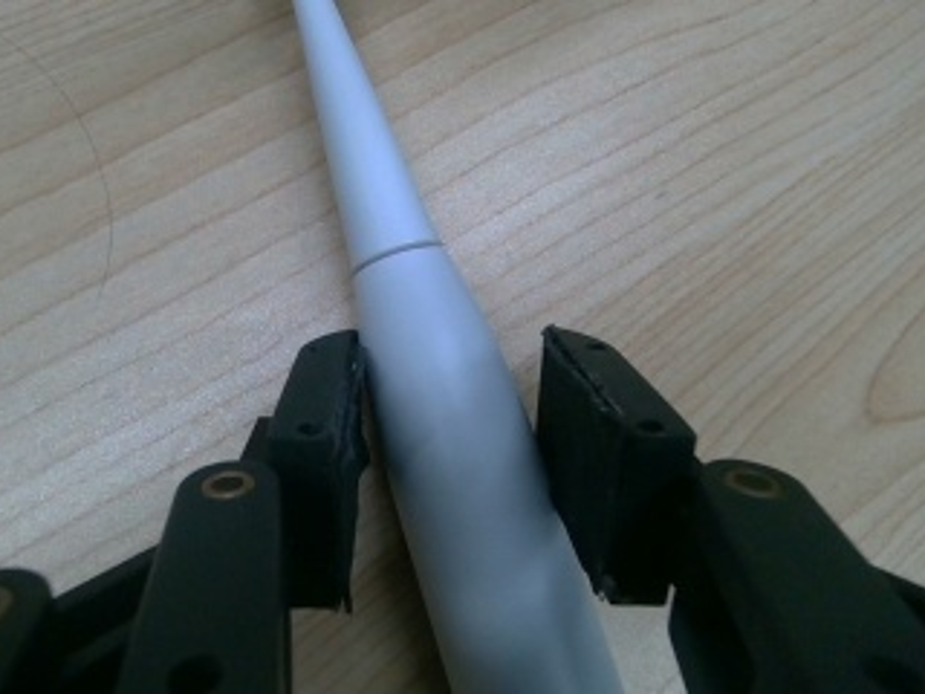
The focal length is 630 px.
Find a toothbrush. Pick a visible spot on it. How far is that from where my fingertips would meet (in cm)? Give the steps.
Where the fingertips would meet: at (438, 389), depth ~ 11.4 cm
Toothbrush: at (501, 579), depth ~ 7.9 cm
Forward = object depth - fingertip depth = 7.9 - 11.4 = -3.5 cm
Right of the fingertips ~ 0.5 cm
Down from the fingertips ~ 2.2 cm
Distance = sqrt(forward**2 + right**2 + down**2) = sqrt((-3.5)**2 + 0.5**2 + 2.2**2) = 4.2 cm
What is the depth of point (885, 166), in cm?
13.3
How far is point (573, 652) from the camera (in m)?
0.078
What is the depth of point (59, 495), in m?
0.104
